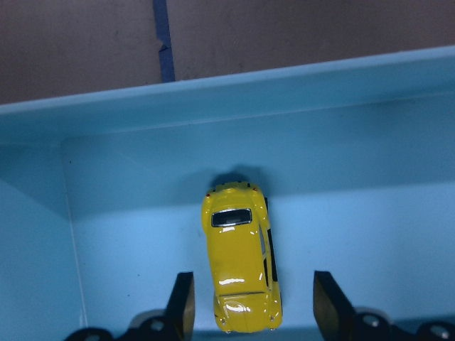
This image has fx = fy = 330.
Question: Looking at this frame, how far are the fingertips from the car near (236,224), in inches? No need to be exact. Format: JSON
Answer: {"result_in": 2}

